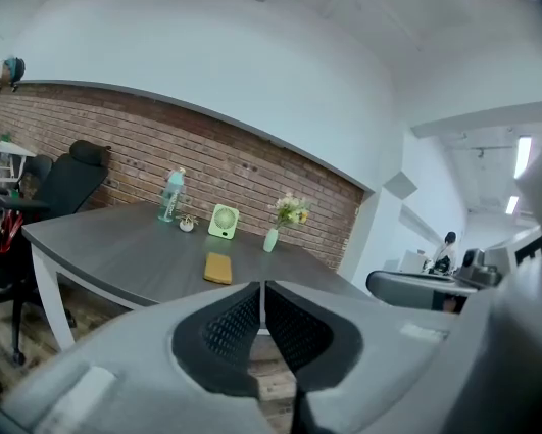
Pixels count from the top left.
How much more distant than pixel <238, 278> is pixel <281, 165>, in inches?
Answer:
25 inches
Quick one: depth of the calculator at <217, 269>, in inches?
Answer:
17 inches
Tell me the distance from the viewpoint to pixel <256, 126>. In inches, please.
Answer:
35 inches
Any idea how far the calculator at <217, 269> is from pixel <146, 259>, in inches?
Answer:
8 inches
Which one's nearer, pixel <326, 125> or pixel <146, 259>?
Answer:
pixel <146, 259>
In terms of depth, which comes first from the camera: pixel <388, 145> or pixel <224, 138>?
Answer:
pixel <224, 138>
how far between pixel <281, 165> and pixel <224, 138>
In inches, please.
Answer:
18 inches
